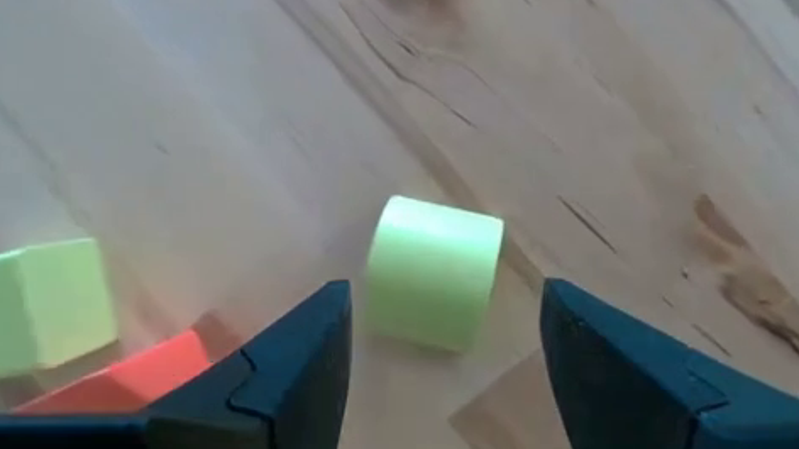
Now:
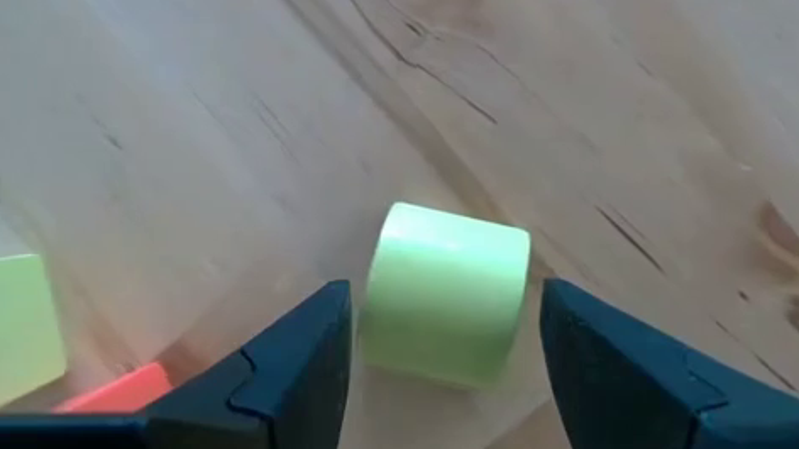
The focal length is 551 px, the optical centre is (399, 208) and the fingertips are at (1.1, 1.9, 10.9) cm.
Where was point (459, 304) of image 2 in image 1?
[442, 278]
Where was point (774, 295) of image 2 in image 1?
[710, 274]
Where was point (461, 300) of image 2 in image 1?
[444, 275]
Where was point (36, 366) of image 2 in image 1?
[90, 333]
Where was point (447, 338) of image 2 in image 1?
[433, 306]
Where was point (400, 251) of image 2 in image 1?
[395, 236]
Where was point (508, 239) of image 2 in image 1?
[485, 226]
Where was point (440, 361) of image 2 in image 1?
[428, 326]
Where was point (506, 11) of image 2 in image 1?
[487, 36]
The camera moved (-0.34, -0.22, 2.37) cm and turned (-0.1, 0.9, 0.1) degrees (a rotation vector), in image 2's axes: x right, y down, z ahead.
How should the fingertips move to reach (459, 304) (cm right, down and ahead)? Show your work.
Match in image 1: (442, 278)
Lens distortion: small
Corrected for the turn = (442, 278) rotated by (0.1, -0.9, -0.1) degrees = (433, 277)
Shift in y = 277 - 304 = -27 px
Pixels from centre = 277 - 208 = 69 px
Depth = (focal length · move down - pixels from centre · move ahead) / shift = (551 · (-0.22) - 69 · 2.37) / (-27) = (-121.22 - 163.53) / (-27) = -284.75 / (-27) = 10.5 cm
Right of the camera = (x - centre x) · depth / focal length = (459 - 399) · 10.5 / 551 = 1.1 cm
Down from the camera = (y - centre y) · depth / focal length = (304 - 208) · 10.5 / 551 = 1.8 cm
Offset = (right, down, depth) - fingertips = (1.1, 1.8, 10.5) - (1.1, 1.9, 10.9) = (0.0, -0.1, -0.4) cm
Between the fingers? yes
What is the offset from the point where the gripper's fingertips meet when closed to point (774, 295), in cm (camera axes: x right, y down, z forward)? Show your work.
Match in image 1: (710, 274)
Lens distortion: small
Corrected for the turn = (710, 274) rotated by (0.1, -0.9, -0.1) degrees = (699, 272)
Shift in x = 699 - 774 = -75 px
Pixels from centre = 699 - 399 = 300 px
Depth = (focal length · move right - pixels from centre · move ahead) / shift = (551 · (-0.34) - 300 · 2.37) / (-75) = (-187.34 - 711) / (-75) = -898.34 / (-75) = 12.0 cm
Right of the camera = (x - centre x) · depth / focal length = (774 - 399) · 12.0 / 551 = 8.2 cm
Down from the camera = (y - centre y) · depth / focal length = (295 - 208) · 12.0 / 551 = 1.9 cm
Offset = (right, down, depth) - fingertips = (8.2, 1.9, 12.0) - (1.1, 1.9, 10.9) = (7.1, 0.0, 1.1) cm
Between the fingers? no
